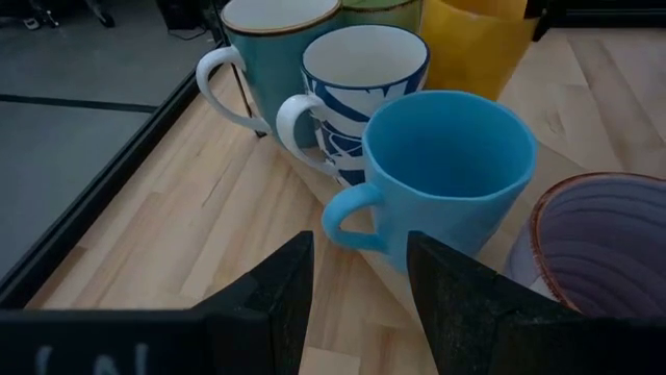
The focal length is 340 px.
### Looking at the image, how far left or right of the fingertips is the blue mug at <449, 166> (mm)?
The arm's lateral step to align the jaws with the blue mug at <449, 166> is 65 millimeters right.

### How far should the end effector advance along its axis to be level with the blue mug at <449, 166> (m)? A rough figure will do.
The forward offset of the blue mug at <449, 166> from the gripper's fingertips along the approach axis is 0.12 meters.

